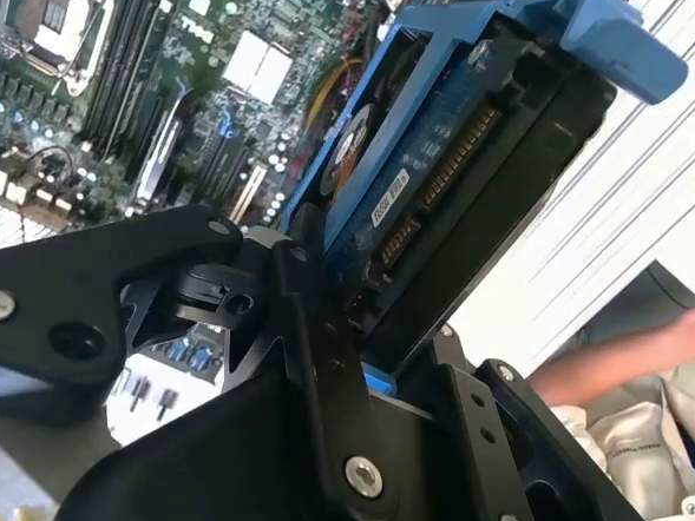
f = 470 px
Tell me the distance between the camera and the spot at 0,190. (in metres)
I'd say 0.402 meters.
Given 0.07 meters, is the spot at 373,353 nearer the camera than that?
No
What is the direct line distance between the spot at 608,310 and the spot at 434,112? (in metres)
It comes to 0.807 meters.
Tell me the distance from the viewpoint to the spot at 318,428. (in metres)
Approximately 0.067 meters.
